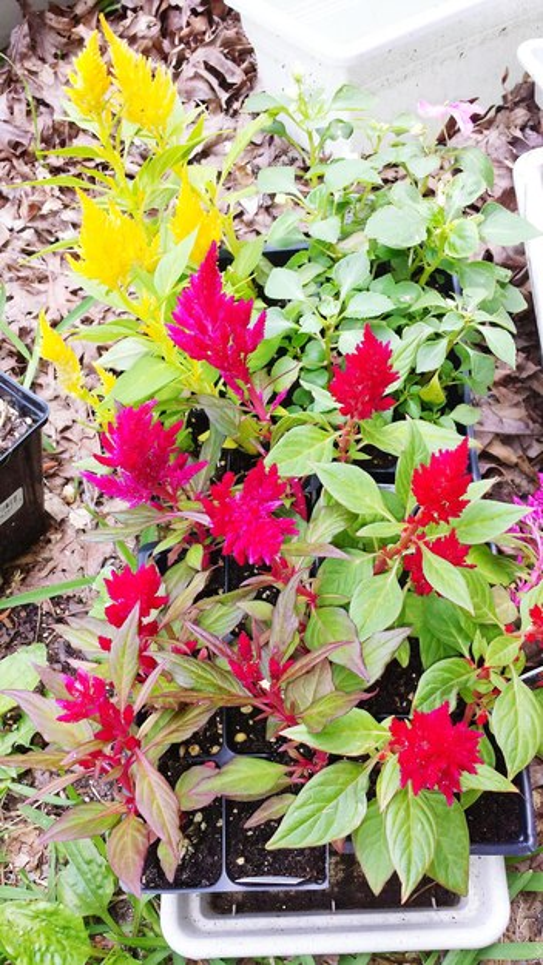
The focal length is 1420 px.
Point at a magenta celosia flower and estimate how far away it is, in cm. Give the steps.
Pixel: (218, 329)
Endpoints: (195, 275), (261, 416)
Size in the image = sqrt((261 - 195)^2 + (416 - 275)^2) = 156 px
Physical size ≈ 10.4 cm
Depth = focal length * physical size / size in the image = 1420 * 10.4 / 156 = 94.7 cm
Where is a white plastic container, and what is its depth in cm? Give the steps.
Pixel: (340, 925)
Endpoints: (164, 934), (509, 910)
Size in the image = sqrt((509 - 164)^2 + (934 - 910)^2) = 346 px
Physical size ≈ 26.1 cm
Depth = focal length * physical size / size in the image = 1420 * 26.1 / 346 = 107.1 cm
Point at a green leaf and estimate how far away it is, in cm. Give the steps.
Pixel: (411, 837)
Endpoints: (406, 899), (408, 788)
Size in the image = sqrt((408 - 406)^2 + (899 - 788)^2) = 111 px
Physical size ≈ 7.2 cm
Depth = focal length * physical size / size in the image = 1420 * 7.2 / 111 = 92.1 cm
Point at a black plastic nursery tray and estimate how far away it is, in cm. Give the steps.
Pixel: (229, 837)
Endpoints: (161, 759), (275, 890)
Size in the image = sqrt((275 - 161)^2 + (890 - 759)^2) = 174 px
Physical size ≈ 12.8 cm
Depth = focal length * physical size / size in the image = 1420 * 12.8 / 174 = 104.5 cm
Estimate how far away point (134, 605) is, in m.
0.94
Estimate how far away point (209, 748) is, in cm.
108.7
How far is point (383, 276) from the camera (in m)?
1.19
